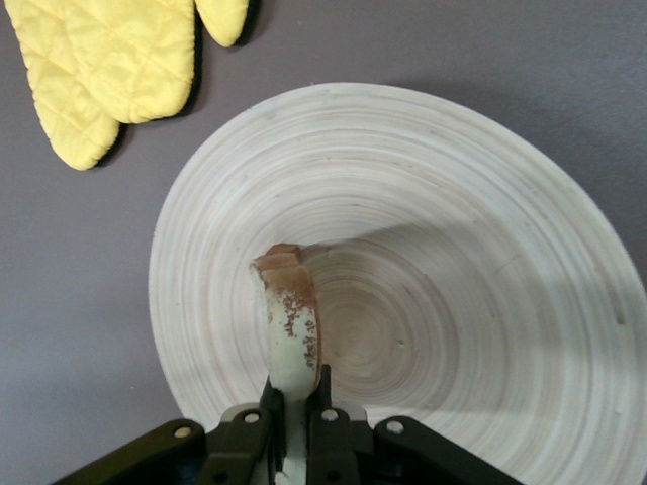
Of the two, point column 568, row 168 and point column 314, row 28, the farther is point column 314, row 28.
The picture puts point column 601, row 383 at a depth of 178 mm.
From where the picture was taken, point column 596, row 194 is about 194 mm away.
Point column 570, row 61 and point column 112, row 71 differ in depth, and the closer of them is point column 570, row 61.
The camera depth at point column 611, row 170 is 189 mm.
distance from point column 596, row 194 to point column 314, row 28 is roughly 184 mm
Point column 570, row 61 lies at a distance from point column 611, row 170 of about 56 mm.
